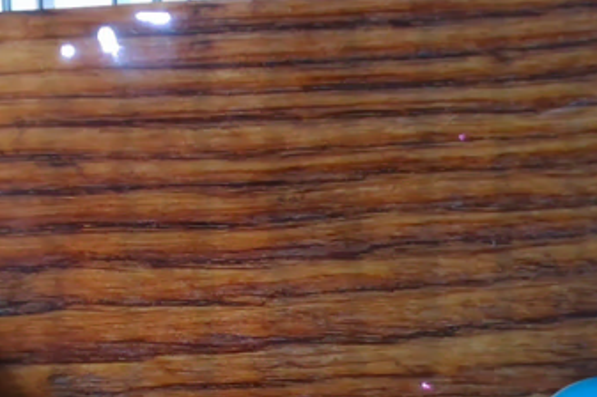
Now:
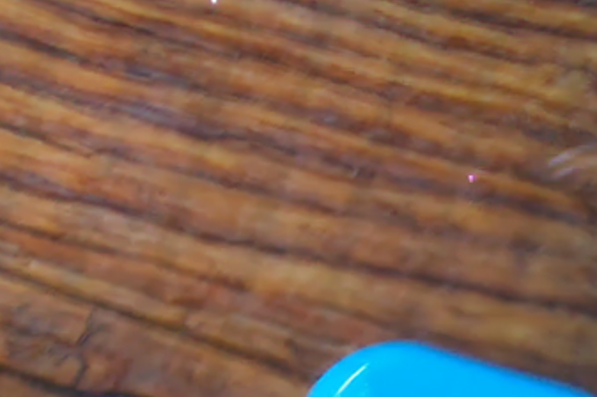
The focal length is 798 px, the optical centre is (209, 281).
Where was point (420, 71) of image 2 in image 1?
[520, 139]
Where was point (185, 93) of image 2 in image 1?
[326, 223]
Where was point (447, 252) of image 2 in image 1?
[592, 285]
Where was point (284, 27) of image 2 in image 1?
[392, 140]
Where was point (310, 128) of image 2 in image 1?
[443, 218]
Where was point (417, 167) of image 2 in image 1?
[543, 221]
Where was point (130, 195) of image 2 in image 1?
[309, 326]
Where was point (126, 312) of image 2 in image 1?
out of view
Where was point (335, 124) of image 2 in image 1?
[463, 208]
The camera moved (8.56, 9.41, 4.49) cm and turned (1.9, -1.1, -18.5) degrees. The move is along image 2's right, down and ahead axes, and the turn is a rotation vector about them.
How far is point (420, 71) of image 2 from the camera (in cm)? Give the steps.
Match in image 1: (520, 139)
Lens distortion: small
Corrected for the turn = (520, 139) rotated by (-1.9, 1.1, 18.5) degrees = (562, 273)
Shift in y = 273 - 71 = 202 px
Pixels from centre = 273 - 281 = -8 px
Depth = (focal length × move down - pixels from centre × move ahead) / shift = (798 × 9.41 - (-8) × 4.49) / 202 = (7509.18 - (-35.92)) / 202 = 7545.1 / 202 = 37.4 cm
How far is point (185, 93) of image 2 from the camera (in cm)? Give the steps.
Match in image 1: (326, 223)
Lens distortion: small
Corrected for the turn = (326, 223) rotated by (-1.9, 1.1, 18.5) degrees = (349, 292)
Shift in y = 292 - 93 = 199 px
Pixels from centre = 292 - 281 = 11 px
Depth = (focal length × move down - pixels from centre × move ahead) / shift = (798 × 9.41 - 11 × 4.49) / 199 = (7509.18 - 49.39) / 199 = 7459.79 / 199 = 37.5 cm
